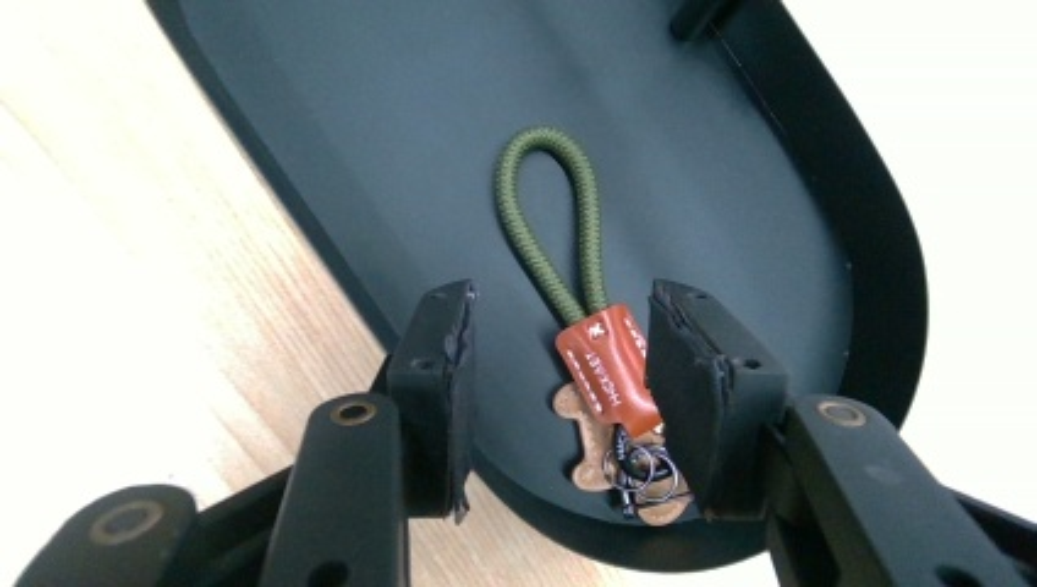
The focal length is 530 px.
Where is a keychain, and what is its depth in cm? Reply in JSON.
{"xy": [607, 399], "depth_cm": 16.7}
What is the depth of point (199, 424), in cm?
16.6
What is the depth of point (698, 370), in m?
0.078
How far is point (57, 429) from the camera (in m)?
0.162
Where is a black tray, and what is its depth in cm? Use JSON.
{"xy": [375, 94], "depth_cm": 17.6}
